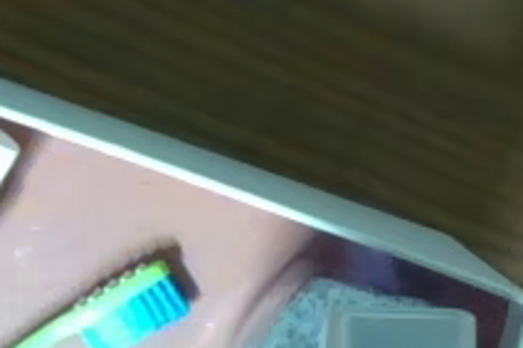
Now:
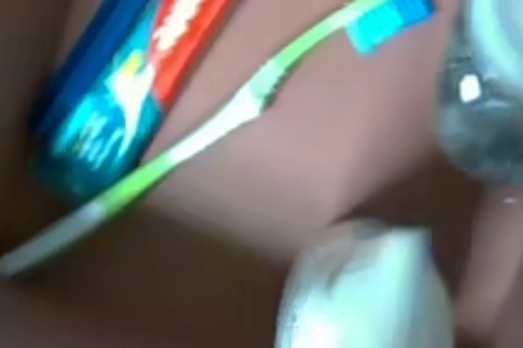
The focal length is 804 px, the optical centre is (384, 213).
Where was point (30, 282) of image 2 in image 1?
out of view
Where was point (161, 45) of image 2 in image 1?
out of view
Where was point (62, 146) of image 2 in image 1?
out of view
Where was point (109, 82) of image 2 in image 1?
out of view
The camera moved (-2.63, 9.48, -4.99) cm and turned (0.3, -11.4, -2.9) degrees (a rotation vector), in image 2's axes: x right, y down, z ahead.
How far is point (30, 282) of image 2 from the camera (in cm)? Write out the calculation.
Same point in image 1: out of view, so can't triangulate
Depth by eye ≈ 30.0 cm
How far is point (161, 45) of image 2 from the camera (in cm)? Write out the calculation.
Same point in image 1: out of view, so can't triangulate
Depth by eye ≈ 27.6 cm
